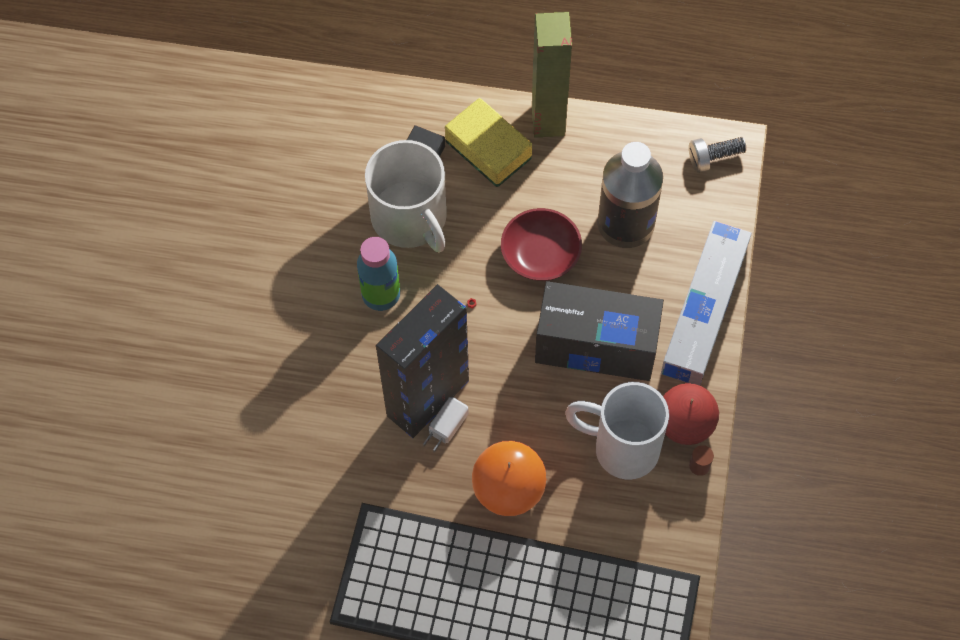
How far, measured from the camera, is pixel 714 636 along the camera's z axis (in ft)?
8.582

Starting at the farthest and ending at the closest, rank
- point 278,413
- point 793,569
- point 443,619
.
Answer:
point 793,569, point 278,413, point 443,619

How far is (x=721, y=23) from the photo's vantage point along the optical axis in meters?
3.106

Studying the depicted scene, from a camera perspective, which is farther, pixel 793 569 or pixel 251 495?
pixel 793 569

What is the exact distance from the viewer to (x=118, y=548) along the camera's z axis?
1.746 m

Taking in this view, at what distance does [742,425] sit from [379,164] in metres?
1.108

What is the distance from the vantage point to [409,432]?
5.862ft

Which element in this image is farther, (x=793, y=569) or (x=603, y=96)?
(x=603, y=96)

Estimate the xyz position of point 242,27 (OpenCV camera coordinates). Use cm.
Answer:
(-44.0, -54.2, 311.1)

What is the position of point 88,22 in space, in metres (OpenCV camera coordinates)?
(-0.728, -0.553, 3.119)

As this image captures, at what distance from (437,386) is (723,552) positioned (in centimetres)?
106.7

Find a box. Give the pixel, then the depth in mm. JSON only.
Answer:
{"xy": [551, 73], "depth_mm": 1834}

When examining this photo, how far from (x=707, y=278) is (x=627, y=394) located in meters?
0.187

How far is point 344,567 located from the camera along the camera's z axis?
1.722 metres

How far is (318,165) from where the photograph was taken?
194.0 centimetres

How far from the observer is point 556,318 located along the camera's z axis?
1771mm

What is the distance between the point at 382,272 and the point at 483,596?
358mm

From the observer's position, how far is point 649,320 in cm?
176.9

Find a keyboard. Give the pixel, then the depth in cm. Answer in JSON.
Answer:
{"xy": [500, 586], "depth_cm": 171.1}
